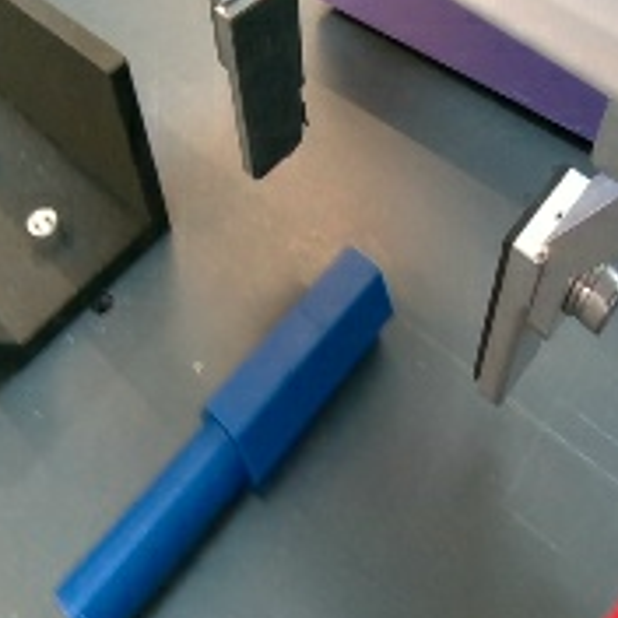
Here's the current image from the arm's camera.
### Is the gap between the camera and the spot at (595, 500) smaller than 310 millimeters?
Yes.

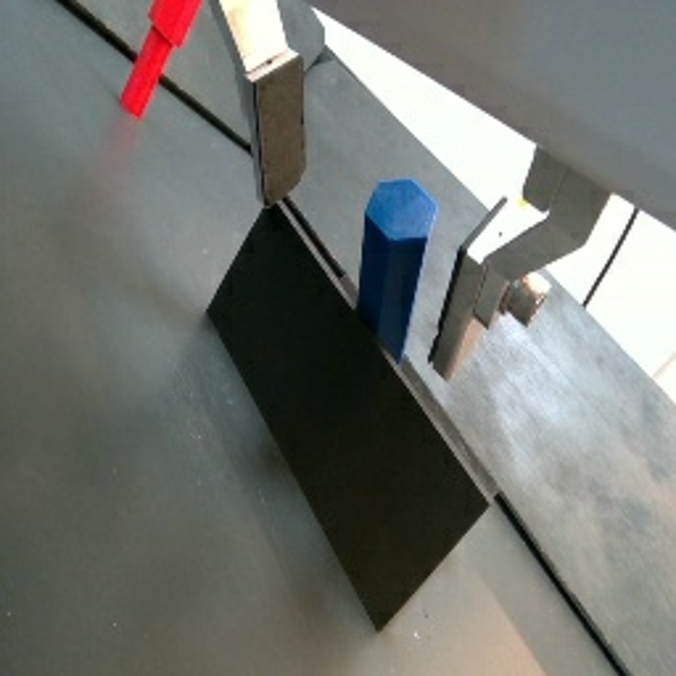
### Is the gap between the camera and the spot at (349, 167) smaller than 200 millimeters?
No.

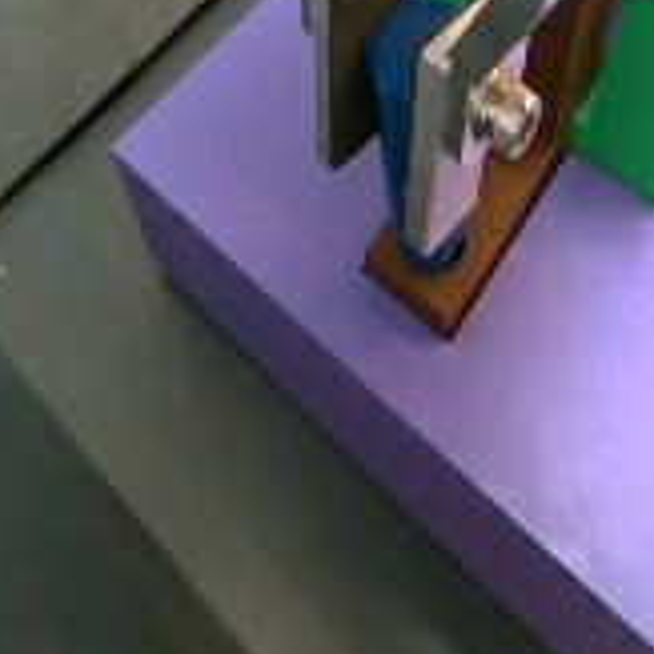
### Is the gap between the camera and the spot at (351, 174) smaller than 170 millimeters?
No.

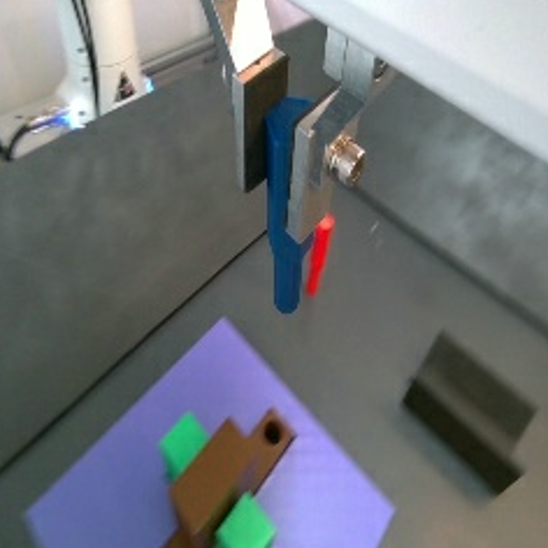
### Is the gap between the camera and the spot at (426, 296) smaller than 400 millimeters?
No.

